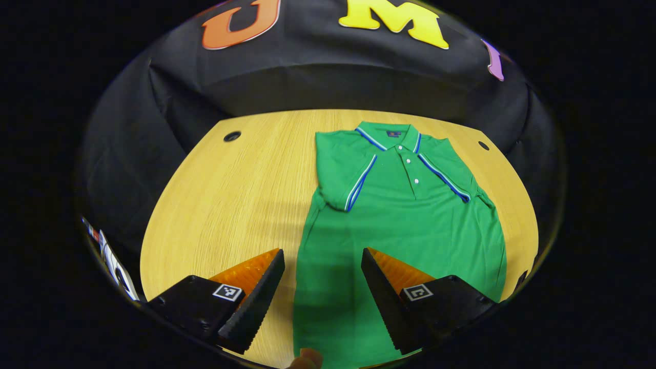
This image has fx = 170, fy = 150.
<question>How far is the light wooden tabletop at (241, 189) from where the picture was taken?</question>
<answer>26.0 cm</answer>
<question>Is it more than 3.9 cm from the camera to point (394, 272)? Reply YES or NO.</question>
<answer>YES</answer>
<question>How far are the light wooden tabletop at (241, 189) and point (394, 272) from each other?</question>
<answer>26.6 cm</answer>
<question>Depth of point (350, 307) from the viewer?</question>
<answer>13.5 cm</answer>
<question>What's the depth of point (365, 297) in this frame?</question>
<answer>14.2 cm</answer>
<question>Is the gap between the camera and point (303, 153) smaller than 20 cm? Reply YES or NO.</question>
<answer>NO</answer>
